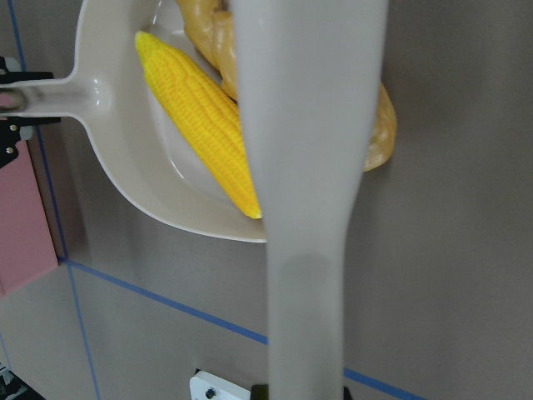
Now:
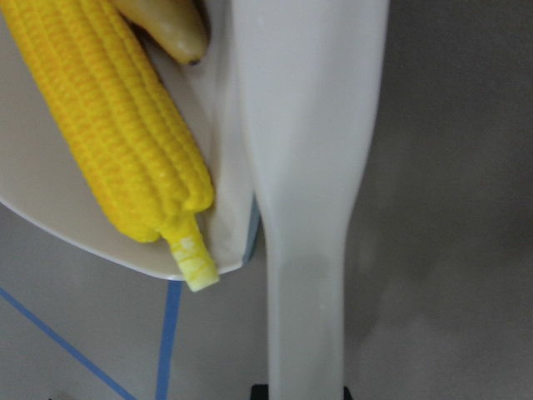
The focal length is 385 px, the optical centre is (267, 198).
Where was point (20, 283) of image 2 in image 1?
[173, 277]
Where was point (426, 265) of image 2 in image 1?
[441, 154]
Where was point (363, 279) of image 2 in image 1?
[409, 176]
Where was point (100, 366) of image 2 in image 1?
[243, 318]
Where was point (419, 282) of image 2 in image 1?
[440, 166]
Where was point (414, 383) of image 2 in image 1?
[457, 232]
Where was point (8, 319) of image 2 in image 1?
[164, 312]
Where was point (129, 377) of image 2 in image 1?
[267, 317]
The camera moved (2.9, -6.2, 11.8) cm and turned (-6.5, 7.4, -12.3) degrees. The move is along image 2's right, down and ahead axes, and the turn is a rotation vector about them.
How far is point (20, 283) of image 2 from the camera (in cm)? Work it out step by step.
In image 1: (173, 277)
Lens distortion: small
With the camera's turn undone = (173, 277) rotated by (6.5, -7.4, 12.3) degrees = (110, 207)
Parallax in x = 110 - 20 = 90 px
Pixels from centre = 110 - 267 = -157 px
Depth = (focal length * move right - pixels from centre * move ahead) / parallax = (385 * 2.9 - (-157) * 11.8) / 90 = (1116.5 - (-1852.6)) / 90 = 2969.1 / 90 = 33.0 cm
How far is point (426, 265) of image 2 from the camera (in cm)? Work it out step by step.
In image 1: (441, 154)
Lens distortion: small
With the camera's turn undone = (441, 154) rotated by (6.5, -7.4, 12.3) degrees = (396, 144)
Parallax in y = 144 - 265 = -121 px
Pixels from centre = 144 - 198 = -54 px
Depth = (focal length * move down - pixels from centre * move ahead) / parallax = (385 * (-6.2) - (-54) * 11.8) / (-121) = (-2387 - (-637.2)) / (-121) = -1749.8 / (-121) = 14.5 cm
